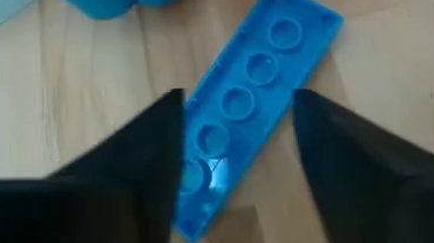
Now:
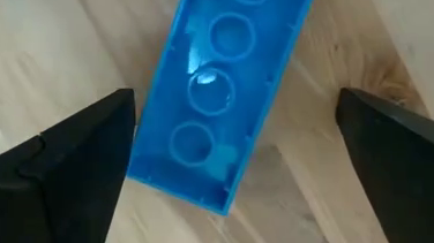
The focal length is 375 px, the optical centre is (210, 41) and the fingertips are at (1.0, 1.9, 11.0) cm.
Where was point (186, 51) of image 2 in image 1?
[204, 105]
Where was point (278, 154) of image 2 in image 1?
[255, 214]
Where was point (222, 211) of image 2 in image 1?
[192, 237]
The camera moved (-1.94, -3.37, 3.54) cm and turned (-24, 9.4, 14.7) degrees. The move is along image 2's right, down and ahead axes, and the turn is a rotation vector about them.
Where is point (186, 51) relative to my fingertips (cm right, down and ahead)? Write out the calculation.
In image 1: (204, 105)
Lens distortion: small
Corrected for the turn = (204, 105) rotated by (24, -9.4, -14.7) degrees = (137, -46)
Shift in y = -46 - 51 = -97 px
Pixels from centre = -46 - 41 = -87 px
Depth = (focal length * move down - pixels from centre * move ahead) / shift = (375 * (-3.37) - (-87) * 3.54) / (-97) = (-1263.75 - (-307.98)) / (-97) = -955.77 / (-97) = 9.9 cm
Right of the camera = (x - centre x) * depth / focal length = (186 - 210) * 9.9 / 375 = -0.6 cm
Down from the camera = (y - centre y) * depth / focal length = (51 - 41) * 9.9 / 375 = 0.3 cm
From the fingertips = (right, down, depth) - fingertips = (-0.6, 0.3, 9.9) - (1.0, 1.9, 11.0) = (-1.6, -1.6, -1.1) cm
Would closing now pinch that exact spot? no
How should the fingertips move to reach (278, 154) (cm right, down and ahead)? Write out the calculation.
In image 1: (255, 214)
Lens distortion: small
Corrected for the turn = (255, 214) rotated by (24, -9.4, -14.7) degrees = (211, 39)
Shift in y = 39 - 154 = -115 px
Pixels from centre = 39 - 41 = -2 px
Depth = (focal length * move down - pixels from centre * move ahead) / shift = (375 * (-3.37) - (-2) * 3.54) / (-115) = (-1263.75 - (-7.08)) / (-115) = -1256.67 / (-115) = 10.9 cm
Right of the camera = (x - centre x) * depth / focal length = (278 - 210) * 10.9 / 375 = 2.0 cm
Down from the camera = (y - centre y) * depth / focal length = (154 - 41) * 10.9 / 375 = 3.3 cm
From the fingertips = (right, down, depth) - fingertips = (2.0, 3.3, 10.9) - (1.0, 1.9, 11.0) = (1.0, 1.4, -0.1) cm
Would closing now pinch that exact spot? maybe
